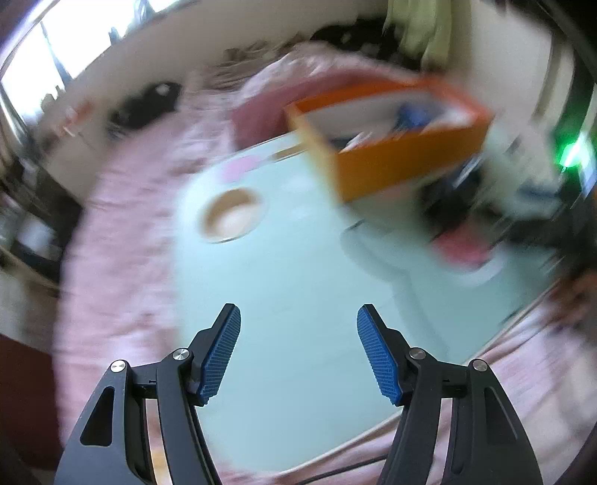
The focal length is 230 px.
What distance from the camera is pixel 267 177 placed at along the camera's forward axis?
0.910 feet

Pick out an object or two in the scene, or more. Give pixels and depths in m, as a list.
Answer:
- orange box (403,164): 0.211 m

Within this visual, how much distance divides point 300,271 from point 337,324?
2.30 inches

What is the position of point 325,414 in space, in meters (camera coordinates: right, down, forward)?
(0.021, 0.124, 0.140)

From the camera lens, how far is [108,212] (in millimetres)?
606

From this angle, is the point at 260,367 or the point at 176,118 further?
the point at 176,118

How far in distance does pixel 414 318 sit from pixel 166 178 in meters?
0.73

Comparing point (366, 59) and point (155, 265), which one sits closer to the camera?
point (155, 265)

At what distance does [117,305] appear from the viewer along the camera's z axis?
424mm

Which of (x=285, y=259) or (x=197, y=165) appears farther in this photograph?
(x=197, y=165)

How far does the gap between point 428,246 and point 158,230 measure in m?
0.57

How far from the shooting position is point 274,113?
1.051 ft

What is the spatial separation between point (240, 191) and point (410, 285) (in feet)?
0.72

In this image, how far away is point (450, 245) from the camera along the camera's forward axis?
18.4cm

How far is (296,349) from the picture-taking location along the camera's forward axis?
17.1 cm

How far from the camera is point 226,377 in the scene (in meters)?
0.17

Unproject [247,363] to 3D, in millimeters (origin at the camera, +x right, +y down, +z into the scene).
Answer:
(-42, 95, 171)

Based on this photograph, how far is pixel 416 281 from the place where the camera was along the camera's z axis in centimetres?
17.7
